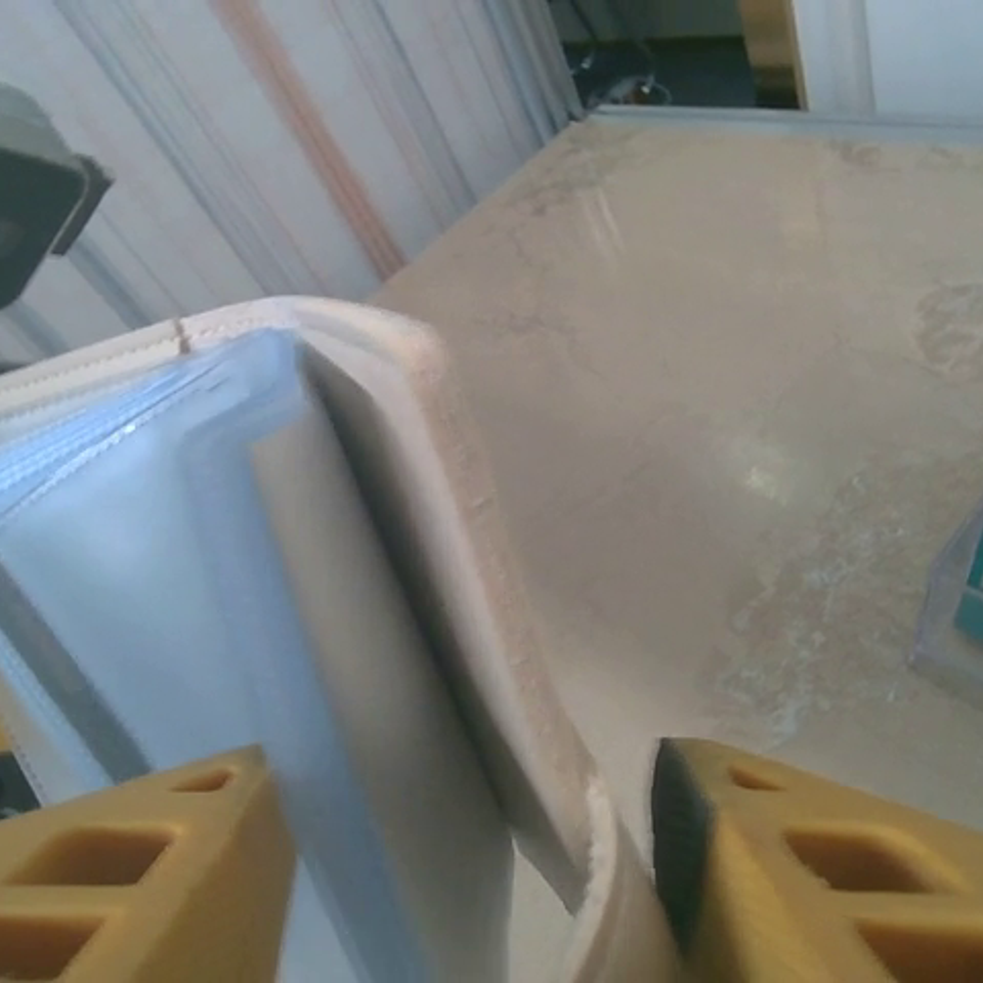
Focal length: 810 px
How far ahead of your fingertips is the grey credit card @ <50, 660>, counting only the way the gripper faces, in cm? 1.8 centimeters
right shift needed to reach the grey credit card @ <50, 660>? no
